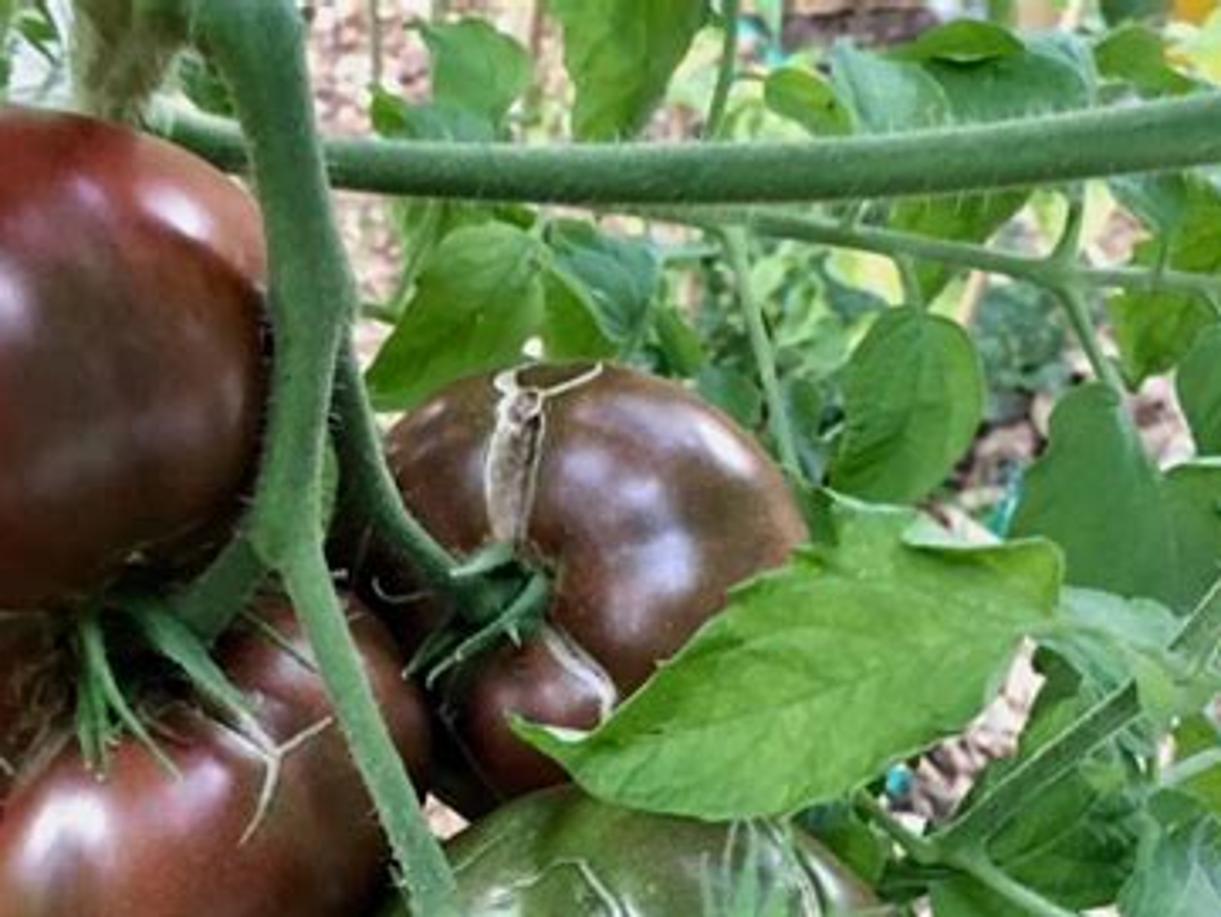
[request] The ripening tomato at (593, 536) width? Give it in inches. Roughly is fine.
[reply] 3
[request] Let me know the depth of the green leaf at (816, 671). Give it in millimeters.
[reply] 477
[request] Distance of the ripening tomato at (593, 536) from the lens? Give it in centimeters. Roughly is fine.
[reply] 57
